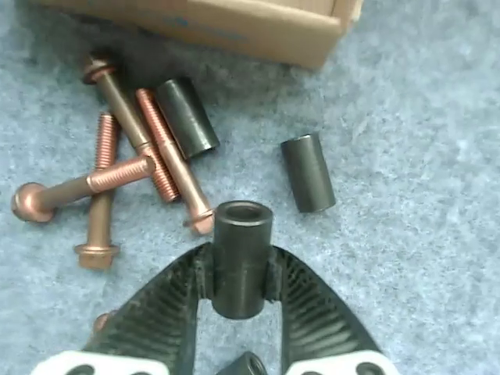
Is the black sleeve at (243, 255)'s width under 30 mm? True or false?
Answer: True.
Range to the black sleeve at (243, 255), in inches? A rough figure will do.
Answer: The camera sees the black sleeve at (243, 255) at a depth of 4 in.
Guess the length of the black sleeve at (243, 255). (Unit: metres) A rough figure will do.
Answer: Tip to tip, the black sleeve at (243, 255) measures about 0.04 m.
